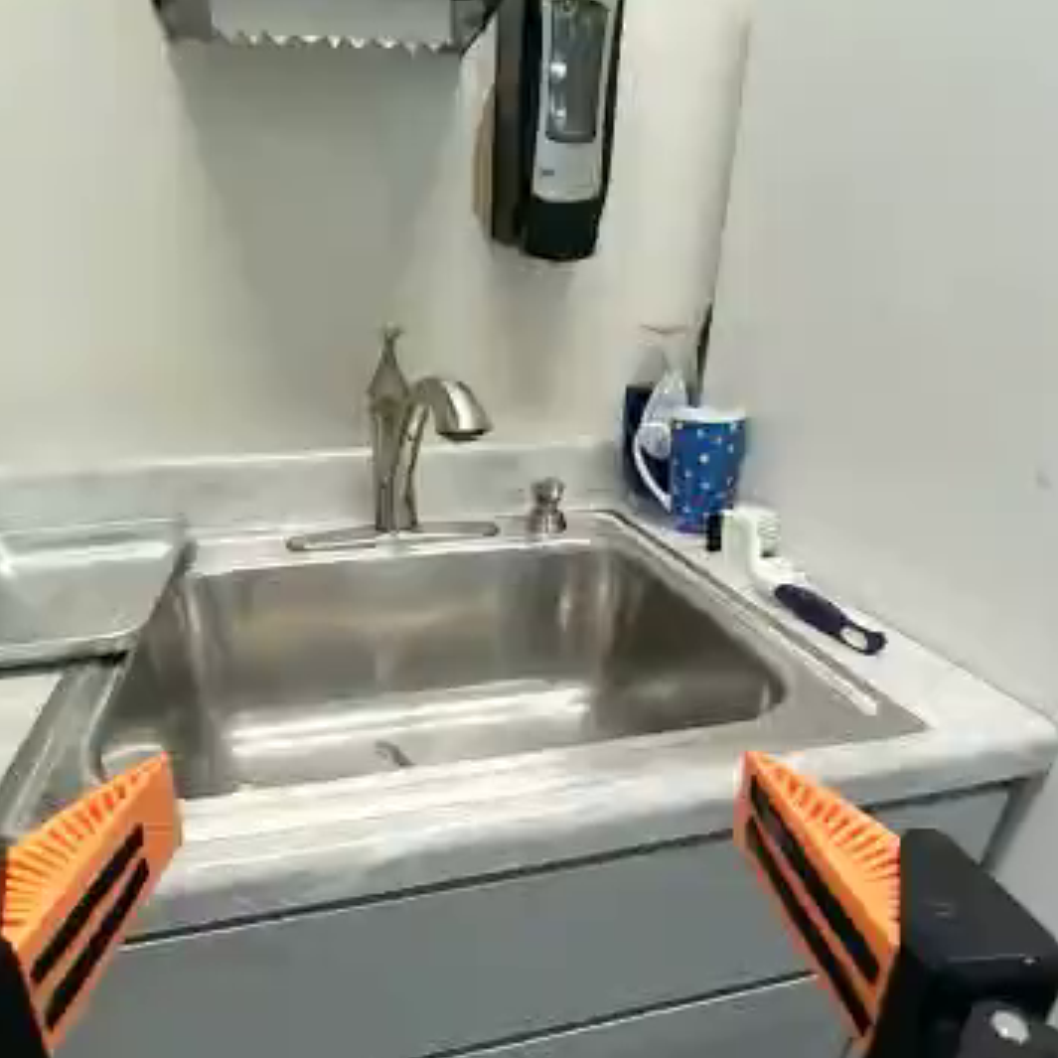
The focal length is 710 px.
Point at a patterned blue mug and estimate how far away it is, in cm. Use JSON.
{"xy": [704, 436], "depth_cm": 81.8}
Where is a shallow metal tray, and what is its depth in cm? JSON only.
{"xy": [28, 597], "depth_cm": 71.8}
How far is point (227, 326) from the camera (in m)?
0.834
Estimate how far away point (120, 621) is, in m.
0.659
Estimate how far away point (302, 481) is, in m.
0.904
